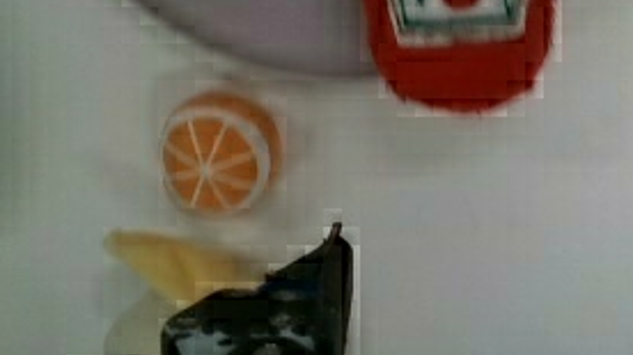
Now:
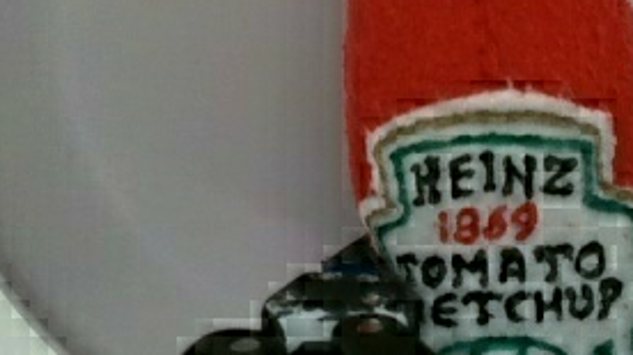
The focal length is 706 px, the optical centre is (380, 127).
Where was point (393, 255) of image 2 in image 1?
moved
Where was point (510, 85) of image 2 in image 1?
out of view
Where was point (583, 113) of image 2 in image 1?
out of view
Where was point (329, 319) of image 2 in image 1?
on the gripper
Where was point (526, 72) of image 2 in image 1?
out of view
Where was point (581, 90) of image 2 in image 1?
out of view
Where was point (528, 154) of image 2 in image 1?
out of view
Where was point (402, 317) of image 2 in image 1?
on the gripper
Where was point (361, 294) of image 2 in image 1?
on the gripper
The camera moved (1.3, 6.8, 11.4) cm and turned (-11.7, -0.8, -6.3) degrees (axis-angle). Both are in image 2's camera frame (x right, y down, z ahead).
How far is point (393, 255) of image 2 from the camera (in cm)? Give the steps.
Same point in image 1: it moved, so can't triangulate
Depth by eye ≈ 13.4 cm
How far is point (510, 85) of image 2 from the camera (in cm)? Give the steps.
Same point in image 1: out of view, so can't triangulate
Depth by eye ≈ 13.3 cm
